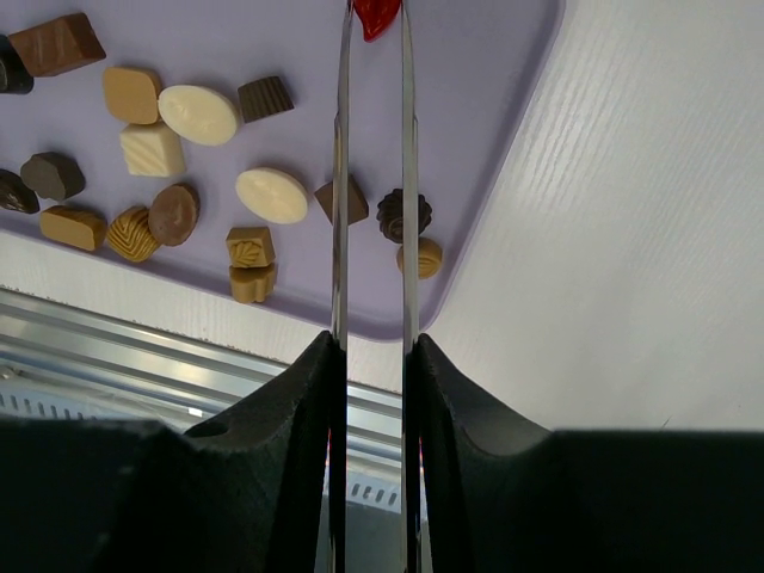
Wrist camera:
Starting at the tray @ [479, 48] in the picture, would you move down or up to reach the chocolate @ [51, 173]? down
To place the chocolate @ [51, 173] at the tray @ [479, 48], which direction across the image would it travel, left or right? right
